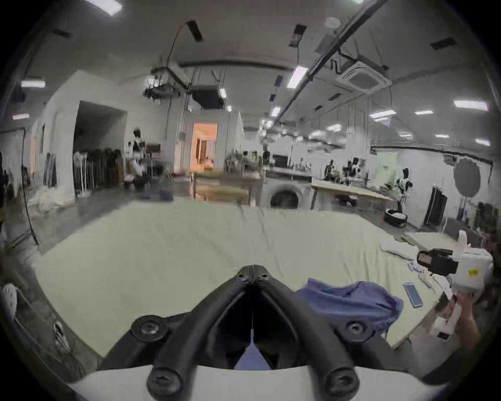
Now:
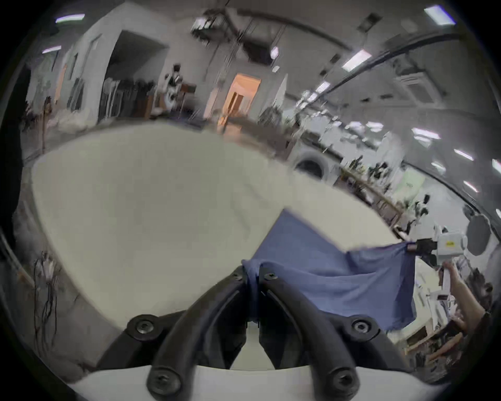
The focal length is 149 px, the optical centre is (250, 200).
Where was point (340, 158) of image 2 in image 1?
[309, 178]
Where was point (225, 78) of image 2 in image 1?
[184, 131]
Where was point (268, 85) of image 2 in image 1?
[225, 125]
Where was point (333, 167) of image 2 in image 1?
[305, 189]
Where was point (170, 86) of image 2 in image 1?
[135, 151]
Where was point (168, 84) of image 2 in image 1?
[133, 150]
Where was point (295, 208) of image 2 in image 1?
[271, 261]
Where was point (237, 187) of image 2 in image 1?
[212, 262]
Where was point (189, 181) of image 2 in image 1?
[171, 270]
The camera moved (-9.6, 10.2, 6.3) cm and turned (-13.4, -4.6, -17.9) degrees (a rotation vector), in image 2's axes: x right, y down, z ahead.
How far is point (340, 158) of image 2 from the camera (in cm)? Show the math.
In image 1: (309, 178)
Lens distortion: too large to triangulate
Depth ≈ 147.2 cm
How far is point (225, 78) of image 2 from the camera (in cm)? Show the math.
In image 1: (184, 131)
Lens distortion: too large to triangulate
Depth ≈ 488.6 cm
